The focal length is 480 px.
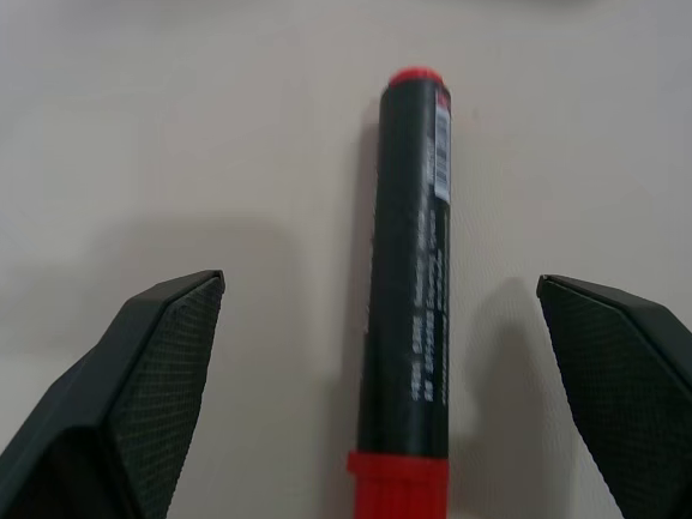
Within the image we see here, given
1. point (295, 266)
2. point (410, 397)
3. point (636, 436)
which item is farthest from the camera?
point (295, 266)

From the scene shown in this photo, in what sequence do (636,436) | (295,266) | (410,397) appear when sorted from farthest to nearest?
(295,266)
(410,397)
(636,436)

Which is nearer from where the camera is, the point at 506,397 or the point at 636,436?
the point at 636,436

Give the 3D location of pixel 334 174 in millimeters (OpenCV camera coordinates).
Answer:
(-3, -24, 132)

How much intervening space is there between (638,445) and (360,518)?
5.0cm

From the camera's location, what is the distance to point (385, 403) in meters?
0.092

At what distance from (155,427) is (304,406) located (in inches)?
1.82

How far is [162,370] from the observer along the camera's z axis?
70 millimetres

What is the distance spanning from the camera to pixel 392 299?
99mm

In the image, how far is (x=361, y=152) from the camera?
0.437 ft

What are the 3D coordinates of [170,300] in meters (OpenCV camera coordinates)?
(-0.028, 0.007, 0.076)

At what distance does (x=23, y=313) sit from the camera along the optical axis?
125mm

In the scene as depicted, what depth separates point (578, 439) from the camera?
0.328 feet

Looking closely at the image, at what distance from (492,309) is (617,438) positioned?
1.75 inches

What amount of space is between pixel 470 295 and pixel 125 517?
0.277 feet

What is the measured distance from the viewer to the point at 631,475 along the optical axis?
70 millimetres

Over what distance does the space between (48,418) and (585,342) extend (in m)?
0.083

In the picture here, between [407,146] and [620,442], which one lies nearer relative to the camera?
[620,442]

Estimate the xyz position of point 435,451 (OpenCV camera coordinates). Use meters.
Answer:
(0.017, 0.037, 0.090)

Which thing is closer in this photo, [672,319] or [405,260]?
[672,319]

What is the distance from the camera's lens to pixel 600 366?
0.078 metres

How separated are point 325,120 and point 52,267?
8.6 centimetres

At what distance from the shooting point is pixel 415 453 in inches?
3.48
